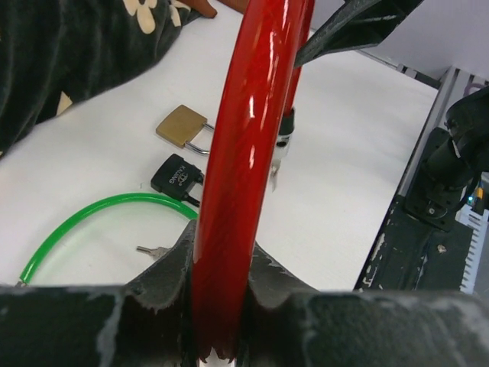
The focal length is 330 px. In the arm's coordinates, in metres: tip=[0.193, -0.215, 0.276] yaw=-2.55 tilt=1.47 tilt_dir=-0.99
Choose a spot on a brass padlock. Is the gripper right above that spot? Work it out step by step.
Brass padlock: at (184, 122)
Going straight down, the gripper lands at: (217, 225)
Gap right in the picture ≈ -0.036 m
Gap up in the picture ≈ 0.296 m
Picture right, in the arm's axes = (cos(yaw), sin(yaw)) = (cos(-2.55), sin(-2.55)) = (-0.830, -0.558)
Picture up, in the arm's axes = (-sin(yaw), cos(yaw)) = (0.558, -0.830)
Move = gap right * picture right + gap up * picture up = -0.036 * (-0.830, -0.558) + 0.296 * (0.558, -0.830) = (0.195, -0.226) m
New position = tip + move = (0.193, -0.215) + (0.195, -0.226) = (0.388, -0.441) m
Length of the move = sqrt(0.195^2 + (-0.226)^2) = 0.298 m
Lined up (within 0.02 m)? 0.298 >= 0.02, so no
